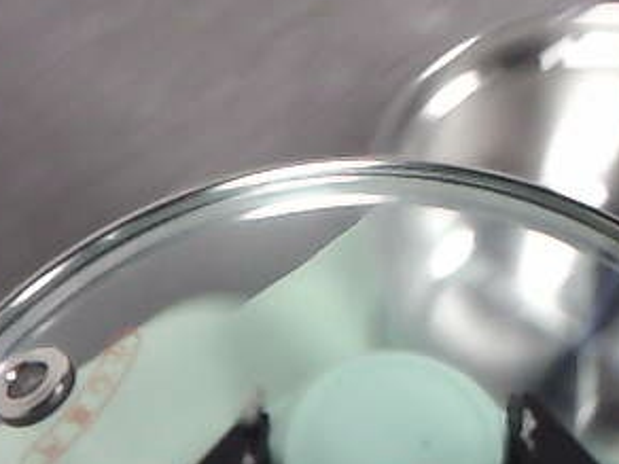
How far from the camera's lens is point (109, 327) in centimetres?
17.0

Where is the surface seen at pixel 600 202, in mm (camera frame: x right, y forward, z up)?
(108, 349, 11)

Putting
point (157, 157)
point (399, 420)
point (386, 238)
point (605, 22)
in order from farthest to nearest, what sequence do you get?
point (157, 157)
point (605, 22)
point (386, 238)
point (399, 420)

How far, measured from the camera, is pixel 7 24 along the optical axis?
20.31 inches

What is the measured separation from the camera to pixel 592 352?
6.68 inches

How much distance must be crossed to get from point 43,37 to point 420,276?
38.2cm

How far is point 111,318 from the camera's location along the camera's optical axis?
17.1cm

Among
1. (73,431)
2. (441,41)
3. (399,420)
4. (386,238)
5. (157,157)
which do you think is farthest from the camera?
(441,41)

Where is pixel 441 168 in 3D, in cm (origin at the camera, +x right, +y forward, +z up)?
(2.6, 18.4, 1.2)

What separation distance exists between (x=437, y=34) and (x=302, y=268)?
34.7 centimetres

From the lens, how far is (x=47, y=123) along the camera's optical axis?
0.478m

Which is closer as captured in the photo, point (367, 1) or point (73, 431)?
point (73, 431)

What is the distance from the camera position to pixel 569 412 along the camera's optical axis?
0.168 metres

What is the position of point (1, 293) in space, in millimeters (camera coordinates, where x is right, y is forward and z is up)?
(-132, 430, -26)

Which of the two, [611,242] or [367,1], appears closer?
[611,242]

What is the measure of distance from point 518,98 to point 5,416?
0.209m

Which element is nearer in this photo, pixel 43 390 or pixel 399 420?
pixel 399 420

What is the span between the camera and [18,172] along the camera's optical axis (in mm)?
464

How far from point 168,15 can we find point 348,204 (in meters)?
0.356

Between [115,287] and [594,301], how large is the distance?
0.086m

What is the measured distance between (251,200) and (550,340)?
6.2 cm

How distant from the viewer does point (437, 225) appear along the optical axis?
0.598 feet

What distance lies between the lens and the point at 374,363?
0.112 meters
